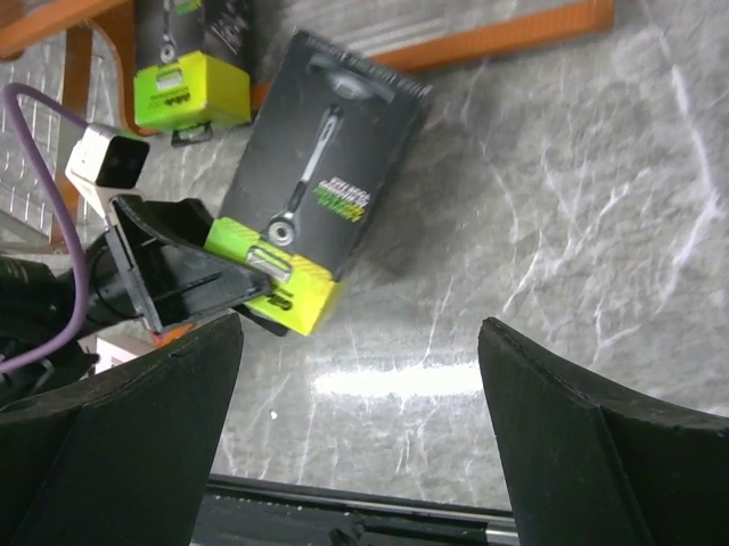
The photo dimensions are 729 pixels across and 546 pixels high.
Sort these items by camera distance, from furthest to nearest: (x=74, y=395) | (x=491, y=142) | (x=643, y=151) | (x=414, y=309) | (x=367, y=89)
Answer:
(x=414, y=309), (x=491, y=142), (x=643, y=151), (x=367, y=89), (x=74, y=395)

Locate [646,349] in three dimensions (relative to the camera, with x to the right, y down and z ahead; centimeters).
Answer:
(18.8, 5.4, 30.5)

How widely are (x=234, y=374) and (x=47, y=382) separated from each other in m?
0.296

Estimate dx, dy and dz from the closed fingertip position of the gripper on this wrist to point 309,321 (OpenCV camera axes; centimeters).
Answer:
(-3.9, 1.6, 15.8)

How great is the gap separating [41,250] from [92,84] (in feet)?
0.850

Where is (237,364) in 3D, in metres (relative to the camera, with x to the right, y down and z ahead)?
(-0.044, 0.031, 0.145)

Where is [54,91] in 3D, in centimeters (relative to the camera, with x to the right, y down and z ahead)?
(-45.4, -25.5, 62.9)

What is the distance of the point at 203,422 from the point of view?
0.117 meters

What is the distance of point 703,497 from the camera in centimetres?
5.1

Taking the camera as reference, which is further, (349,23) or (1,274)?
(349,23)

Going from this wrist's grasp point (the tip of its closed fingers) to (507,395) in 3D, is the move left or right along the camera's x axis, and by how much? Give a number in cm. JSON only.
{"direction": "right", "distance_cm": 4.0}

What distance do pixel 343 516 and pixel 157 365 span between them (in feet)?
1.317

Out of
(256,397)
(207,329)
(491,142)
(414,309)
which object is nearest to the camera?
(207,329)

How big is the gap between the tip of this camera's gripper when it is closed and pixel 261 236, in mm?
177

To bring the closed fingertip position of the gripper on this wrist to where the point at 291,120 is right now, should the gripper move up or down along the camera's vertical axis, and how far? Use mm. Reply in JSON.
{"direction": "up", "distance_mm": 117}

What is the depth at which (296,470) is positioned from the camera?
460 mm

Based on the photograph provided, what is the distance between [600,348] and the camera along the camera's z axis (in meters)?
0.319

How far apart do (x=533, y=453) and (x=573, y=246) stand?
10.19 inches

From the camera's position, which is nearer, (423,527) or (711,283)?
(711,283)

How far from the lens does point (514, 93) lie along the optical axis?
336mm

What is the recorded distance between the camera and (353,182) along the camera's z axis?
0.943ft

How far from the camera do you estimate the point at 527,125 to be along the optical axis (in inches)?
13.11

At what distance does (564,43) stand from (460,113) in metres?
0.086

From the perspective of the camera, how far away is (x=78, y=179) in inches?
12.84

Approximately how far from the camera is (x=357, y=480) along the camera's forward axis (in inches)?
16.74

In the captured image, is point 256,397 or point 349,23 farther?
point 256,397

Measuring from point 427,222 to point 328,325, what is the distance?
139mm
